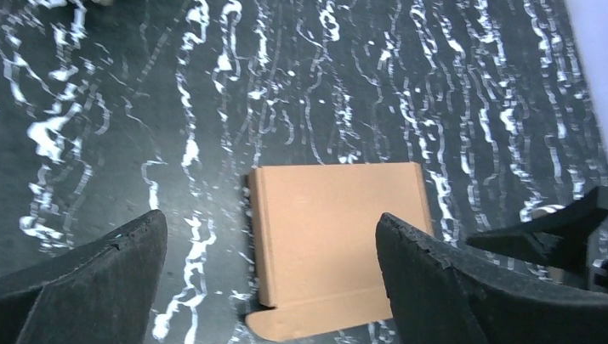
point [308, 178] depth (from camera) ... 37.2 centimetres
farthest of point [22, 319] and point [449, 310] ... point [449, 310]
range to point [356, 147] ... 44.9 centimetres
